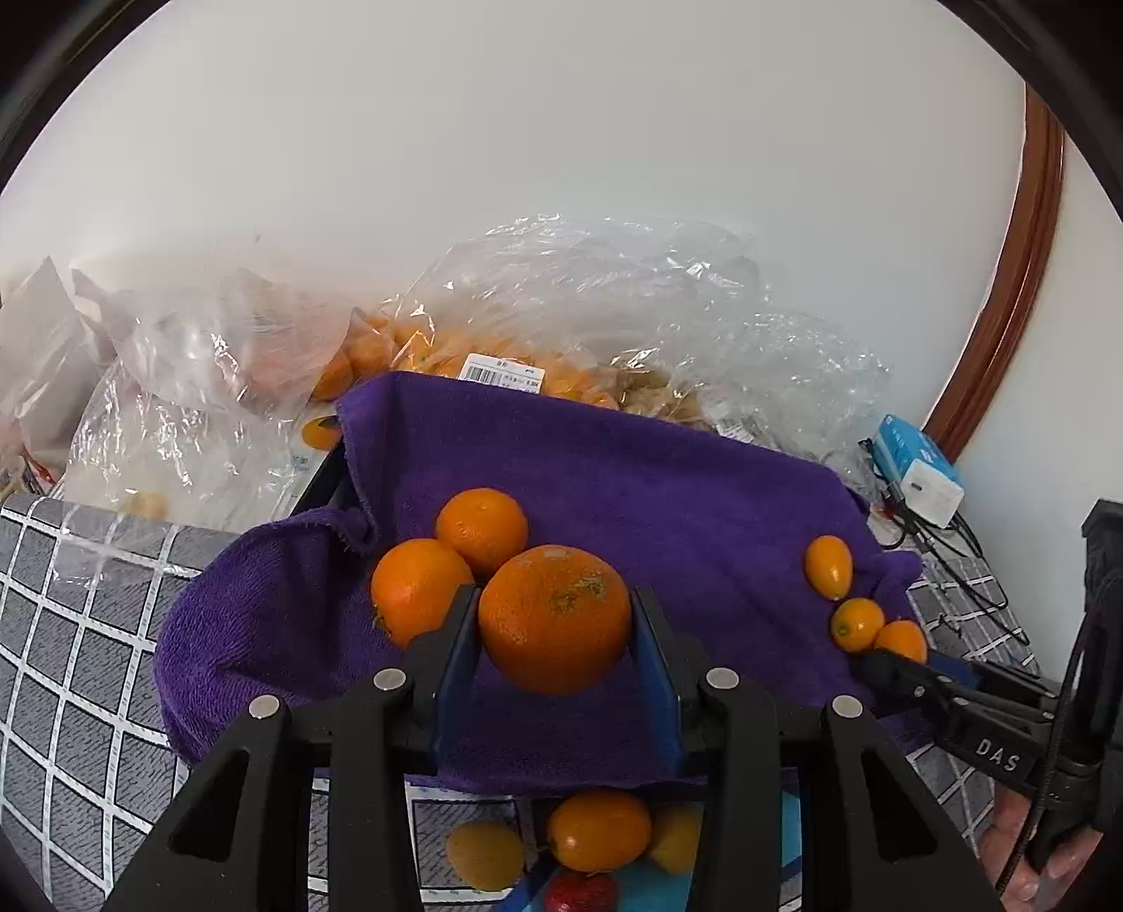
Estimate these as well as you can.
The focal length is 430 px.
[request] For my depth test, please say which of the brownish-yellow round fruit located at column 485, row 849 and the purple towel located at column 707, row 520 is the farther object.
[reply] the purple towel
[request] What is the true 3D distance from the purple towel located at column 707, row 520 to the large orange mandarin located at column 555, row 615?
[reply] about 187 millimeters
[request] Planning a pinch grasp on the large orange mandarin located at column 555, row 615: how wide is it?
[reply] about 37 millimeters
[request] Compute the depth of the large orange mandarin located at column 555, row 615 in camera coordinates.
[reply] about 97 millimeters
